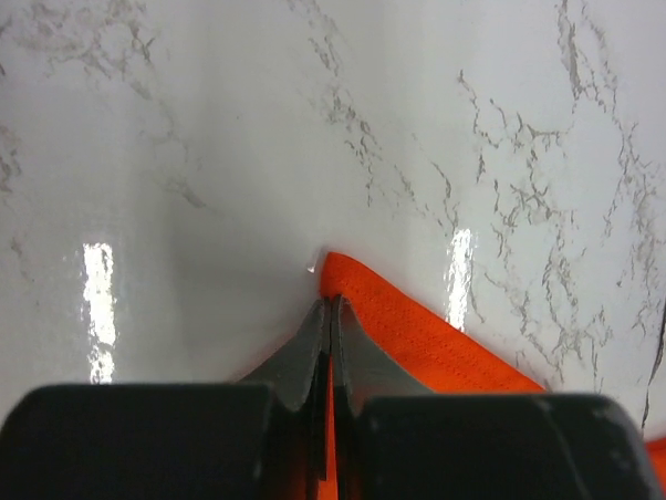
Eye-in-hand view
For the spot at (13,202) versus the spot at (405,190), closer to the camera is the spot at (13,202).
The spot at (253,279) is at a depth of 0.14 m.
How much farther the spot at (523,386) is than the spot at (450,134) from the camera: 0.03 m.
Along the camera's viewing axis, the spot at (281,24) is 0.13 m out.
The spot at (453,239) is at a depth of 0.17 m.
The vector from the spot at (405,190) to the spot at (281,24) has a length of 0.07 m.
